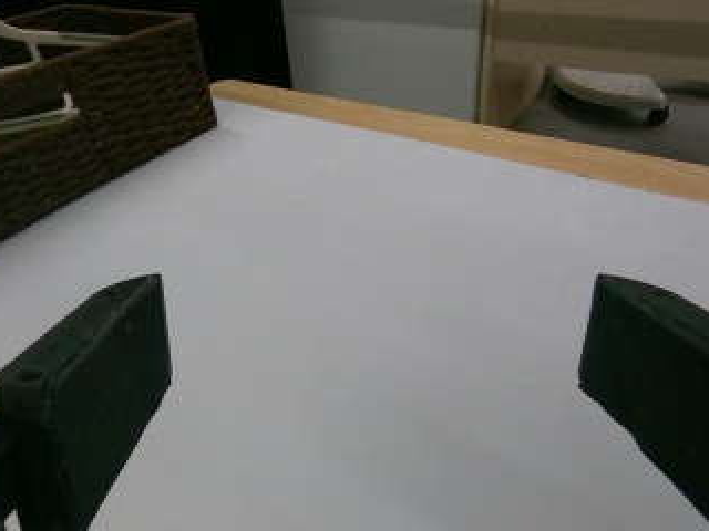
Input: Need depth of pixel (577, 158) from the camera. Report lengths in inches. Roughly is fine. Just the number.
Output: 18
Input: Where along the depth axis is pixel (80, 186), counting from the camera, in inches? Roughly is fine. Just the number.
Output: 18
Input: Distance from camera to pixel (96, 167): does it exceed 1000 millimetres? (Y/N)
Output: N.
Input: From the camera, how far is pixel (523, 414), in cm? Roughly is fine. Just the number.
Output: 25
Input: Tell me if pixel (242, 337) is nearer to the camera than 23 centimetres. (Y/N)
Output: N.
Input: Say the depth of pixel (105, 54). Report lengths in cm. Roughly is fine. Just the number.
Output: 42
